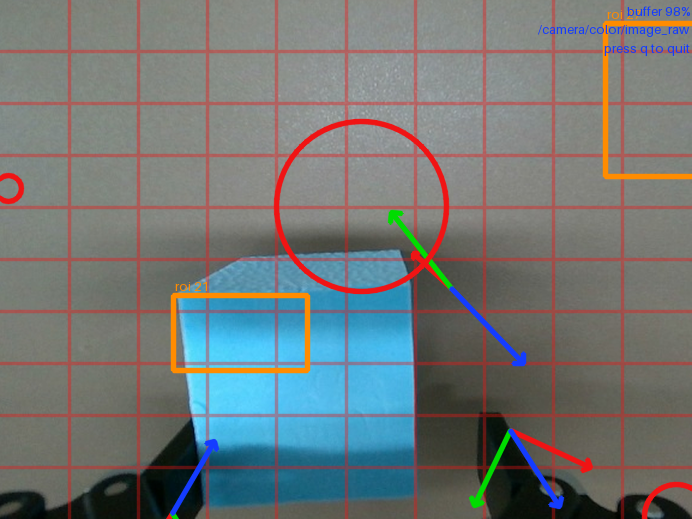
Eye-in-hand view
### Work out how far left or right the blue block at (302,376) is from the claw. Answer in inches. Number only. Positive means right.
-0.3

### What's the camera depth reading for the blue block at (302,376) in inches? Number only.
4.6

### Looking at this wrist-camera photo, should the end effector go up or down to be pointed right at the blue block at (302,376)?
up

